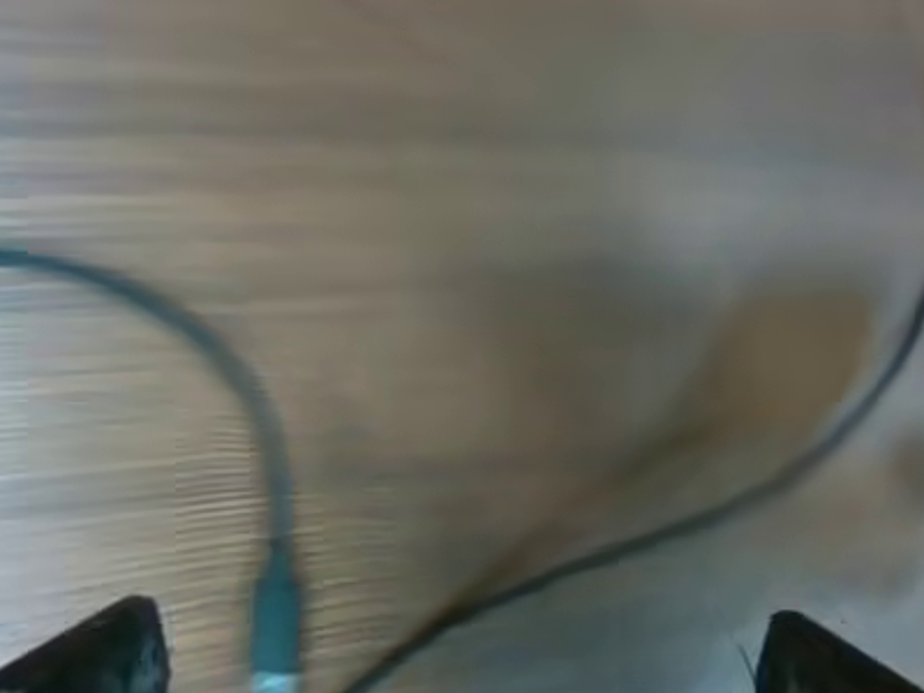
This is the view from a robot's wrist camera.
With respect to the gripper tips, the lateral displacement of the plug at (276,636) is 2.2 inches left.
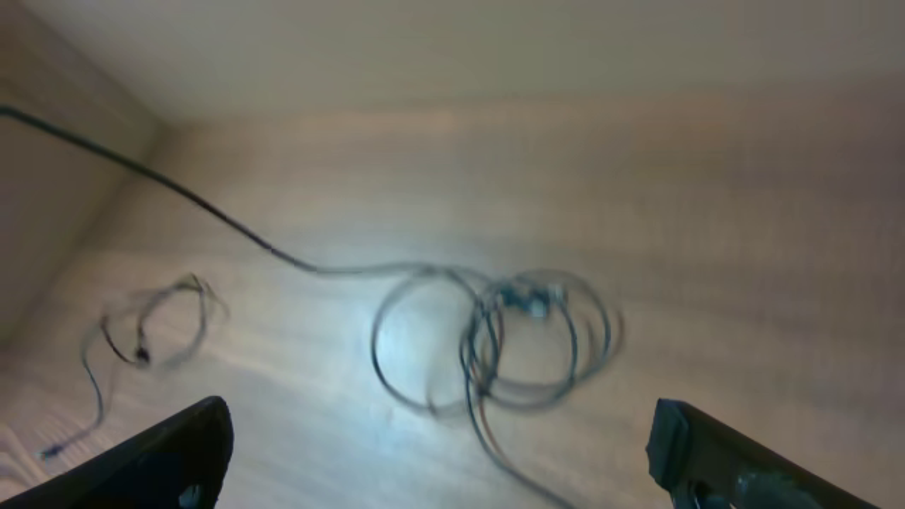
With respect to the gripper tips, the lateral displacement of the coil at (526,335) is 2.6 inches right.
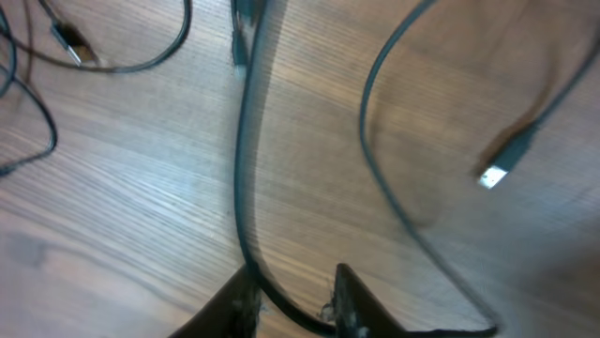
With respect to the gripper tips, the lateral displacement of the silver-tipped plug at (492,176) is 5.3 inches right.
